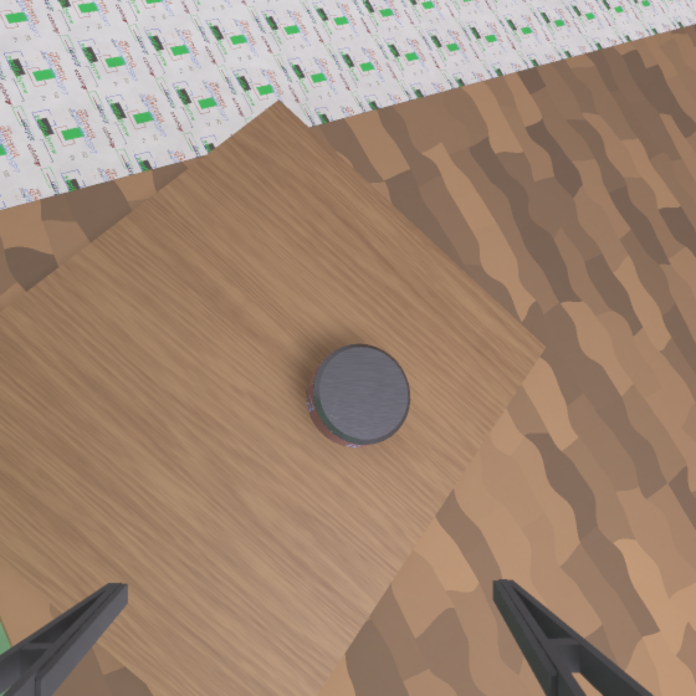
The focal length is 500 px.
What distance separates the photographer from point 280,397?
1.387 feet

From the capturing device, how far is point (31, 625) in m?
0.337

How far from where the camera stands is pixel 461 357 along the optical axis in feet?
1.588

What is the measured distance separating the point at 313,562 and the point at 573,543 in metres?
0.252

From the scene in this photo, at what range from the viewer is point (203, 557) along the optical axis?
375mm

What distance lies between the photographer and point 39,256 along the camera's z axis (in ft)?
1.308

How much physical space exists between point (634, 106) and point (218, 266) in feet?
1.971

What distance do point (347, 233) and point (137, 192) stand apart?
0.630ft

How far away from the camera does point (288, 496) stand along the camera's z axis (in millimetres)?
404

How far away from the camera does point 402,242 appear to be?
49.8 cm

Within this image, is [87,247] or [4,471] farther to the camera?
[87,247]

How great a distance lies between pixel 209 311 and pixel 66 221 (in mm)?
137

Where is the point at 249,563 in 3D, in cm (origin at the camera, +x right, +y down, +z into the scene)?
(-7.6, 16.6, 38.3)

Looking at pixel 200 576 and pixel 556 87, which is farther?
pixel 556 87

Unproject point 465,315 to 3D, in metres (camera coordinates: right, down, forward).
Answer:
(0.118, -0.033, 0.498)

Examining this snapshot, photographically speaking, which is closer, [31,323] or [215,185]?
[31,323]

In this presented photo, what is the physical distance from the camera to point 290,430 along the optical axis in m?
0.418

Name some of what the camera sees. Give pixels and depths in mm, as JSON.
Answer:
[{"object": "can", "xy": [358, 395], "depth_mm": 406}]
